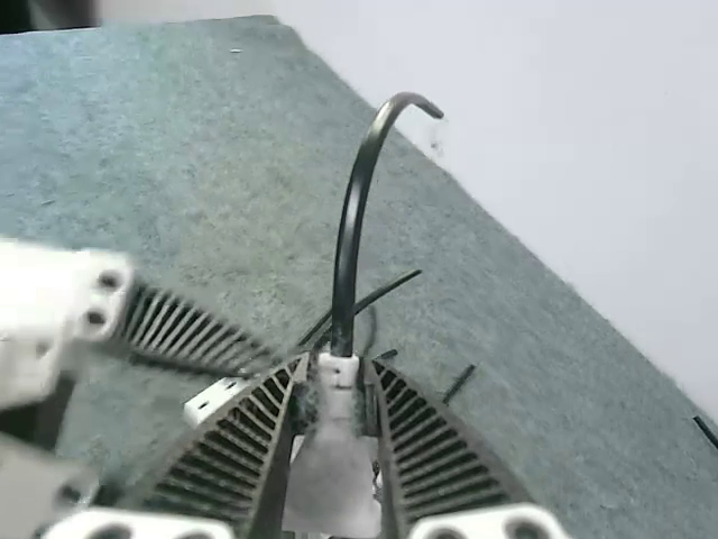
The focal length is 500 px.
(1) How much distance separates the camera from the white two-prong plug at (328, 450)? Measure in cm.
Solution: 11.6
(2) How much distance separates the camera from the surface at (167, 270)? Measure in cm.
Solution: 39.7
(3) How much distance separates the camera from the surface at (534, 28)? Measure in cm.
Solution: 44.8
(4) How much distance separates the camera from the surface at (462, 119)? Measure in cm.
Solution: 54.4
(5) How much distance separates the camera from the surface at (697, 511)? Measure in cm.
Solution: 40.6
